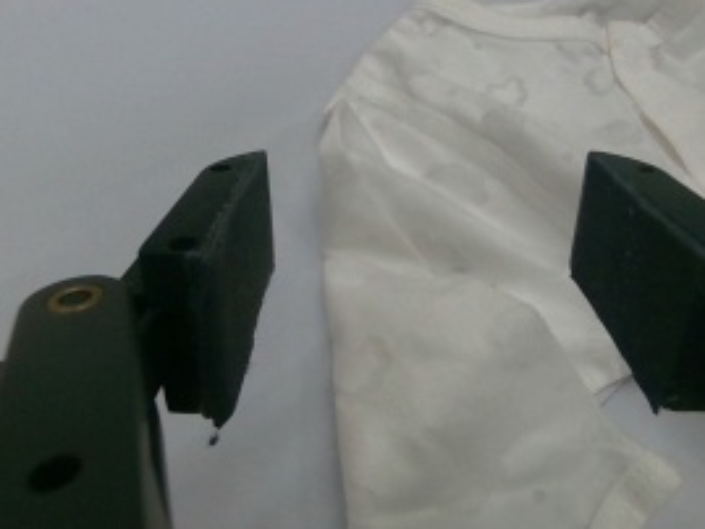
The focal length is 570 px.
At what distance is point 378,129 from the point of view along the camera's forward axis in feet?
0.627

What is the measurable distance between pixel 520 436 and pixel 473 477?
17mm

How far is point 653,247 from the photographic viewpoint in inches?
3.33

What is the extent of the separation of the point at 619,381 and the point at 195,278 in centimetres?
13.2

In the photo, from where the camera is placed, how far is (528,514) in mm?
143

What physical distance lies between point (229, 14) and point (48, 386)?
179 mm

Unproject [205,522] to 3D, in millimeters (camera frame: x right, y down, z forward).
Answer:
(-34, 60, 136)

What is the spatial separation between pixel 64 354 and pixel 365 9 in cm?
18.8

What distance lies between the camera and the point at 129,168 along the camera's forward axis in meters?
0.177

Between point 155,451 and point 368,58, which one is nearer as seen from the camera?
point 155,451

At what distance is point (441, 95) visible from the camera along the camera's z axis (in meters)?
0.199

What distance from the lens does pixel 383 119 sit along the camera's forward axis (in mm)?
193

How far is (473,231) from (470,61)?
73 millimetres

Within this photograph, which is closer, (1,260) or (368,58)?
(1,260)

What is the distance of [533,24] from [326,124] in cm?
9.8

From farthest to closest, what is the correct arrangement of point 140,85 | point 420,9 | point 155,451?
1. point 420,9
2. point 140,85
3. point 155,451

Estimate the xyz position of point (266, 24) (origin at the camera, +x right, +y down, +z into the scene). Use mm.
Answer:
(-31, -88, 208)

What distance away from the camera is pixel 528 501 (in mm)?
144

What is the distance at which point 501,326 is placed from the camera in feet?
0.538

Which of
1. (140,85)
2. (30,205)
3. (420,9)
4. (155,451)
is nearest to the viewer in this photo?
(155,451)

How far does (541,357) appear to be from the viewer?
16.1cm

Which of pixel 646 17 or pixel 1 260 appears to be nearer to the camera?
pixel 1 260

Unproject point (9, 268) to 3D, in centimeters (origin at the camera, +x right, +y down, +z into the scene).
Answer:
(-9.3, 0.1, 15.9)
